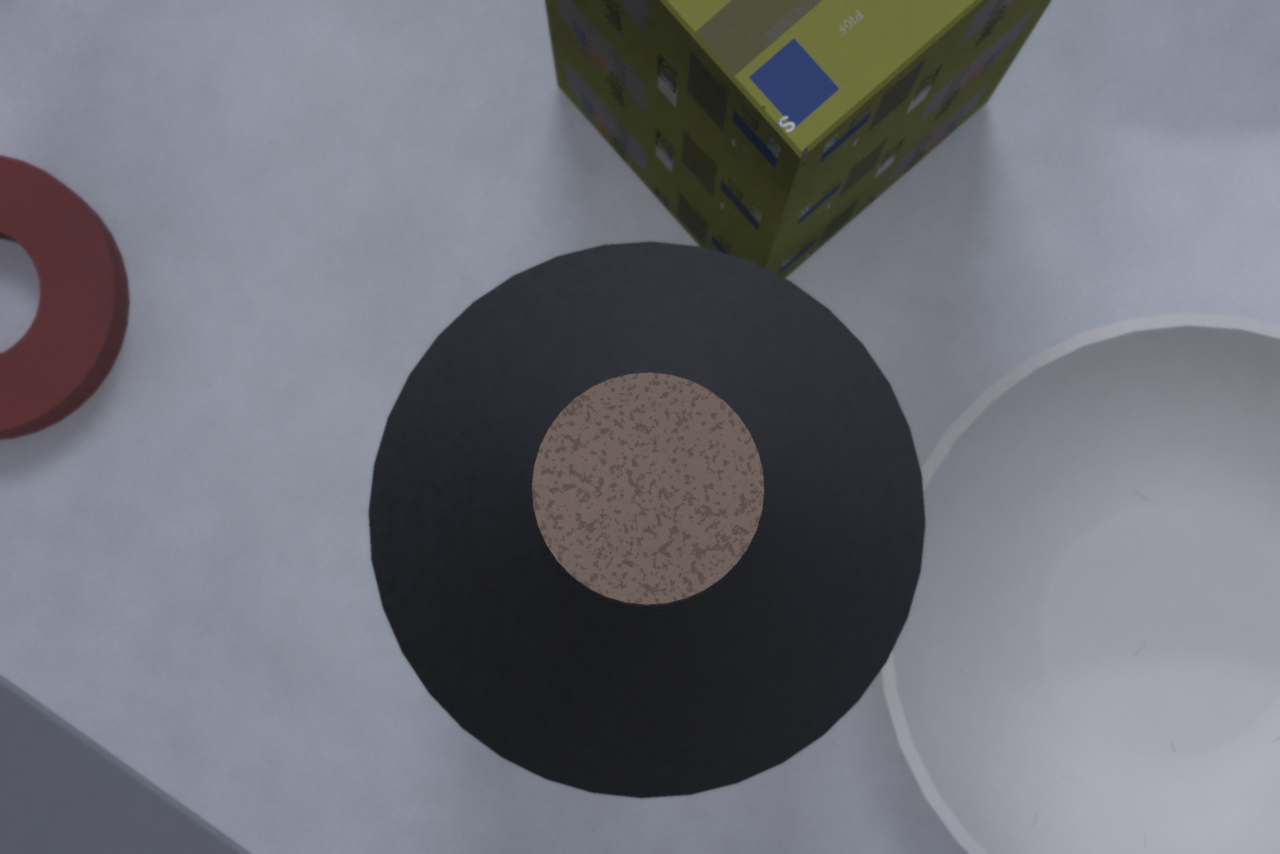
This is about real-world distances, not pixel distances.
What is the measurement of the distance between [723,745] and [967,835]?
21.5cm

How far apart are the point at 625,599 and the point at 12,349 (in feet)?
1.094

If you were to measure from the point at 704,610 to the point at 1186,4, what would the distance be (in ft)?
1.134

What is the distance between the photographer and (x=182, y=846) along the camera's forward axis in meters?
1.437

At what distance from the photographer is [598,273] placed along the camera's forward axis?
422 mm

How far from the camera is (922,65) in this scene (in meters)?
0.484

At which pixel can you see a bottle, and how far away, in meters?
(646,519), 0.351 meters

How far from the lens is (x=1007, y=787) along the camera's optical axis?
64.0cm

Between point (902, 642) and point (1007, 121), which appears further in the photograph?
point (1007, 121)

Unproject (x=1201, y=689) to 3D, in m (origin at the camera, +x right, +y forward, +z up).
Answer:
(0.135, 0.655, -0.063)

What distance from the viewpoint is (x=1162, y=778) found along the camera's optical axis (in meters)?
0.653

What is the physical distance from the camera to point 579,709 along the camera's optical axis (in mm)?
403

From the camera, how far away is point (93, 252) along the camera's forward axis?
0.648m

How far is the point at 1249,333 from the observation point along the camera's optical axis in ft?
2.052

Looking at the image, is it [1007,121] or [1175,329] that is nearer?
[1175,329]

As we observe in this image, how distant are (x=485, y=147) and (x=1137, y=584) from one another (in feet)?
0.627

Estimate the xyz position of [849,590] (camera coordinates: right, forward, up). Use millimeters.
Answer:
(31, 407, -24)
